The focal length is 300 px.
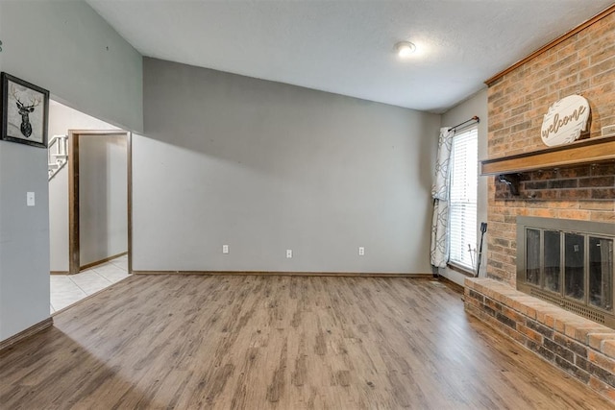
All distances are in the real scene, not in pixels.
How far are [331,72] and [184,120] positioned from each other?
2267mm

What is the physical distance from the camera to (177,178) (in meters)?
4.36

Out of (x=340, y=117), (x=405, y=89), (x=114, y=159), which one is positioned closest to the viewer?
(x=405, y=89)

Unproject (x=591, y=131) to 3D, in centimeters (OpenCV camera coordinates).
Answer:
(197, -51, 206)

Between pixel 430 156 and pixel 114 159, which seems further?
pixel 114 159

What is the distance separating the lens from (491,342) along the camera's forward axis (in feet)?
7.75

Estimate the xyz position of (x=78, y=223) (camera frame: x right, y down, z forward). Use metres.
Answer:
(-3.39, 0.27, 4.38)

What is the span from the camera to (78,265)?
14.4ft

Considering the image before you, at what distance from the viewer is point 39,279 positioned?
2.51 m

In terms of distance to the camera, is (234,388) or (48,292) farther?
(48,292)

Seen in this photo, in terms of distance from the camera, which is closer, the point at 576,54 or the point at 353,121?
the point at 576,54

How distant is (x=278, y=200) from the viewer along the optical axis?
4.34 meters

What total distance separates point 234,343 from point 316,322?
78 centimetres

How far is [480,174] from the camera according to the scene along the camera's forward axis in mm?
2883

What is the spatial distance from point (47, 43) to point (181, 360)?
2.88m

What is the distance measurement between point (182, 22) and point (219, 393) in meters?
3.40

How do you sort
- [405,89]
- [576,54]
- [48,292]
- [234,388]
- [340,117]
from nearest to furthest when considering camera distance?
[234,388] → [576,54] → [48,292] → [405,89] → [340,117]

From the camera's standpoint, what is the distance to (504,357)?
213 cm

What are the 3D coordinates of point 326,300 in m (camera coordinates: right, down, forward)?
(0.21, 1.07, 3.34)

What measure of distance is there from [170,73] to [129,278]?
3.00 m

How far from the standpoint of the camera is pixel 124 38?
378 centimetres

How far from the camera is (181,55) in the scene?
398 cm

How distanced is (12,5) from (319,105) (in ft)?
10.4
